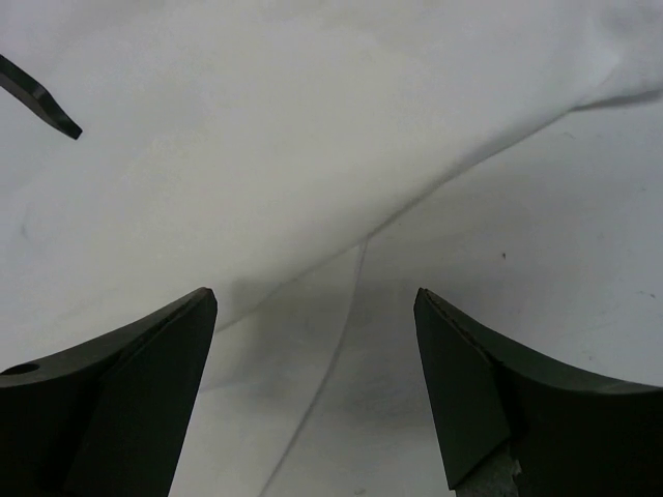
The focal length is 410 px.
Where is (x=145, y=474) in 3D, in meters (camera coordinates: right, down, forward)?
(-0.044, 0.052, 0.095)

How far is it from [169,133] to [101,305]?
3.38 inches

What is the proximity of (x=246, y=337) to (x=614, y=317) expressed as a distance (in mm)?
166

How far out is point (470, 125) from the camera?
0.164 meters

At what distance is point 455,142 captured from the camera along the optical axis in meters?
0.166

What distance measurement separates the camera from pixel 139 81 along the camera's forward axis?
16.6cm

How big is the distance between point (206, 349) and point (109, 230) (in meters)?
0.080

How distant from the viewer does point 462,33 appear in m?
0.157

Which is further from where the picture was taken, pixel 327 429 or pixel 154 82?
pixel 327 429

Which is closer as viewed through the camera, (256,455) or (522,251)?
(522,251)

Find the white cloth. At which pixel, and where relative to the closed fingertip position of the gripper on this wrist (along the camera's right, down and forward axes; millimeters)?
[260,155], offset (-24, -58, 21)

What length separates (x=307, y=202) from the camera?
0.568 ft

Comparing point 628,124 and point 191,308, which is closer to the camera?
point 191,308

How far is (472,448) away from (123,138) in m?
0.172

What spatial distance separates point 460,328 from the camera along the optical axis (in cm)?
10.5

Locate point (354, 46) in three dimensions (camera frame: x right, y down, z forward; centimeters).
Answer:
(0.9, -8.3, 16.0)

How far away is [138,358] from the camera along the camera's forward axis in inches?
3.57

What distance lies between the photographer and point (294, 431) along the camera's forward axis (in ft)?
0.648
